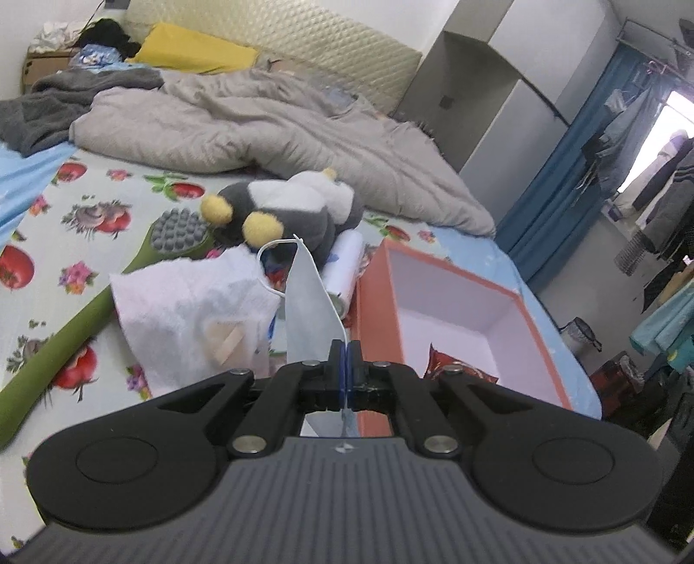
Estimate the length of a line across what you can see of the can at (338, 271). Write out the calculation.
Actual size ≈ 5.4 cm
Edges: (323, 268), (357, 276)
Size in pixels = √((357 - 323)² + (276 - 268)²) = 35 px
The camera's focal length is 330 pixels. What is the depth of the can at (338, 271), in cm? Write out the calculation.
Depth = focal length · actual size / size in pixels = 330 · 5.4 / 35 = 50.9 cm
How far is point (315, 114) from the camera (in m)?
0.891
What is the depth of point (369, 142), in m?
0.945
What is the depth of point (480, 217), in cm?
105.8
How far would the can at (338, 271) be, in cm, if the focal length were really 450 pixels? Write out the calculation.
Depth = focal length · actual size / size in pixels = 450 · 5.4 / 35 = 69.4 cm
